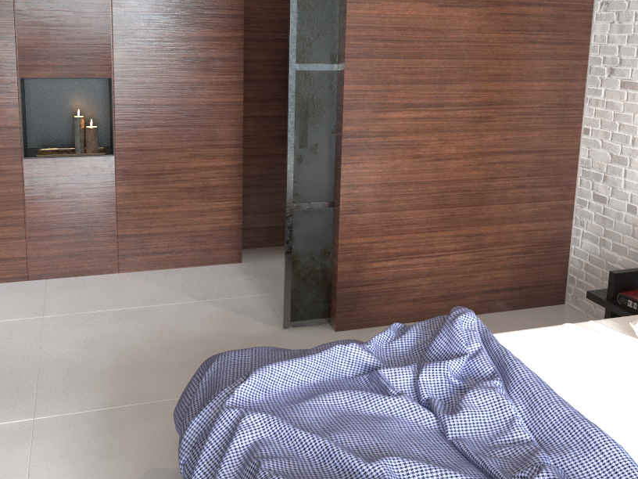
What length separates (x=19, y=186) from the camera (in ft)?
14.0

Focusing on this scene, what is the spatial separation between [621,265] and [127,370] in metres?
2.68

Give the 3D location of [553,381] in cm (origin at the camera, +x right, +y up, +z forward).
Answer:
(82, -49, 253)

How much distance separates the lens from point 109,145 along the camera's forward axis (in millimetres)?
4717

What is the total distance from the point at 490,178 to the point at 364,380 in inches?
77.8

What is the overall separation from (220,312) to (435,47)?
1.93m

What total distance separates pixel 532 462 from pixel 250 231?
11.6 ft

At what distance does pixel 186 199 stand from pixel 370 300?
1.52m

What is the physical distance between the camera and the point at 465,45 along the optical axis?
365 cm

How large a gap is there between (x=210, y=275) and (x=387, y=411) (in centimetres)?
270

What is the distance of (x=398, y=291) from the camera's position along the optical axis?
13.0 ft

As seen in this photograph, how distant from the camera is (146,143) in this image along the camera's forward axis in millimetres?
4442

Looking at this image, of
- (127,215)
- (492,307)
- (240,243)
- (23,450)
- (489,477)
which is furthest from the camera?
(240,243)

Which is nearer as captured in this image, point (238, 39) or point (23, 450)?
point (23, 450)

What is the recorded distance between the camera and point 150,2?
4.19 meters

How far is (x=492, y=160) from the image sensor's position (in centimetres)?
391

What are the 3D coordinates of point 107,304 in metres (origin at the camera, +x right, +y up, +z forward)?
(-1.25, -0.38, 4.14)

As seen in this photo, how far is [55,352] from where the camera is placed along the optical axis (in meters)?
3.54

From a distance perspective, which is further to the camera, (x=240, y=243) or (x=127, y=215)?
(x=240, y=243)

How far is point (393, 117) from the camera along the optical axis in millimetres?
3633

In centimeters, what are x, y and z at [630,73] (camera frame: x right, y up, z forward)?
(167, 88, 366)

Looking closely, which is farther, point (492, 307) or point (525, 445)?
point (492, 307)

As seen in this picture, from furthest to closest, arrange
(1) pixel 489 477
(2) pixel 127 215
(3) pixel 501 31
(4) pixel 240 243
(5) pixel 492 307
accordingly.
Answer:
(4) pixel 240 243
(2) pixel 127 215
(5) pixel 492 307
(3) pixel 501 31
(1) pixel 489 477
